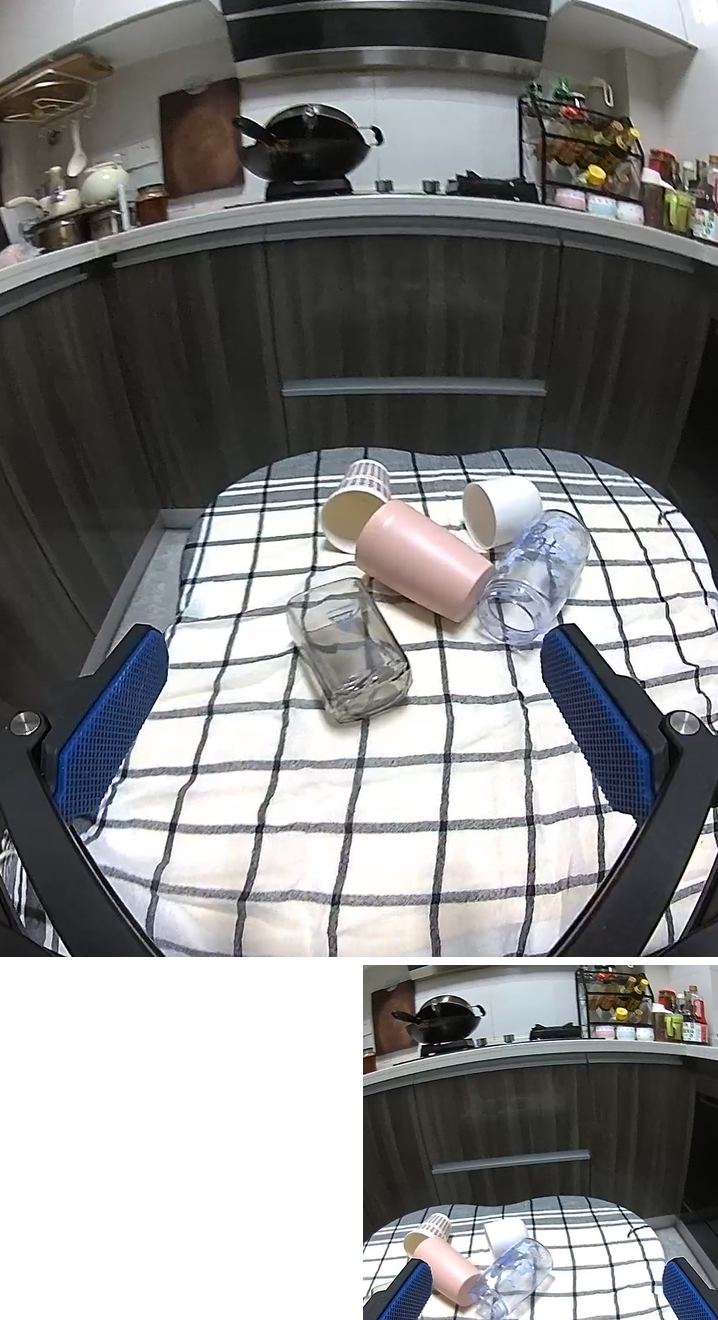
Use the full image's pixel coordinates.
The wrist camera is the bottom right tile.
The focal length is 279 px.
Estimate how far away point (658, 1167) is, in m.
1.050
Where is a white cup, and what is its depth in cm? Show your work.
Pixel: (505, 1235)
Edge pixels: (487, 1242), (526, 1228)
Size in the image = √((526 − 487)² + (1242 − 1228)²) = 41 px
Physical size ≈ 6.7 cm
Distance from the camera = focal length × physical size / size in the image = 279 × 6.7 / 41 = 45.6 cm
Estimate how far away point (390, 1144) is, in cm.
92.7
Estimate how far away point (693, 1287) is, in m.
0.084
